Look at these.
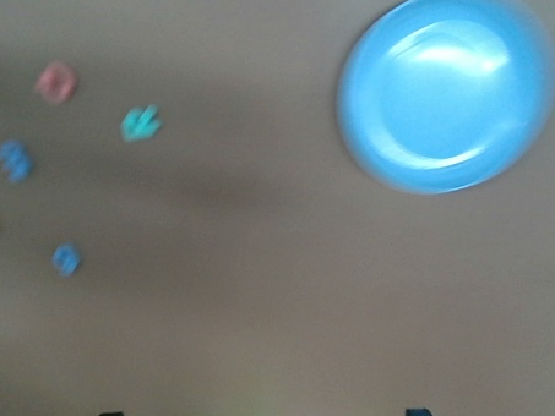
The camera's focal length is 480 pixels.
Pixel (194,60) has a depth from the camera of 51.6 centimeters.
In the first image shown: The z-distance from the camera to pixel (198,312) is 62.1 centimeters.
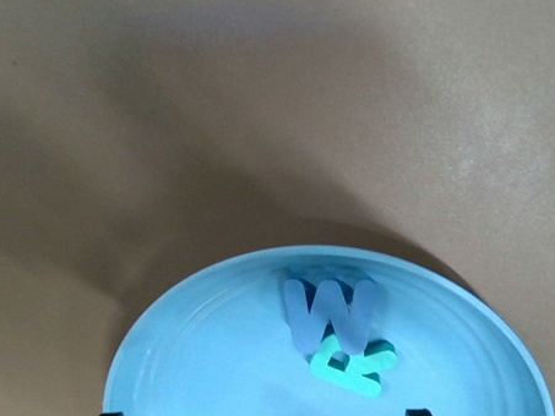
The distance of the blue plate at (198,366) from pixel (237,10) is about 15.3 centimeters.
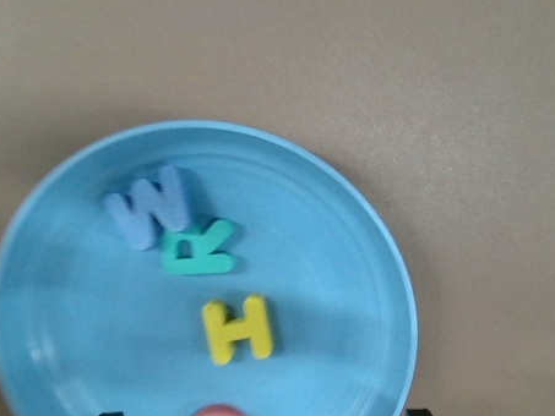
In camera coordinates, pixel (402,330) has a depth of 21.5 centimeters.
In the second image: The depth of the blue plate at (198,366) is 21.8 centimeters.
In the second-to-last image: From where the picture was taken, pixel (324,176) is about 19.3 centimeters away.
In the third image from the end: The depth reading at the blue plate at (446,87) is 48.8 centimeters.
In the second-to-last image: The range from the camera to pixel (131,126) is 19.8 centimeters.
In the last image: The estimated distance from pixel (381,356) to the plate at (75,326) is 15.3 centimeters.
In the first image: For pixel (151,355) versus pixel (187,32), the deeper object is pixel (151,355).
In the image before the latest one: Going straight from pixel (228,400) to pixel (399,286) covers 10.1 centimeters.
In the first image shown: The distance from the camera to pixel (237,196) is 56.0 centimeters.
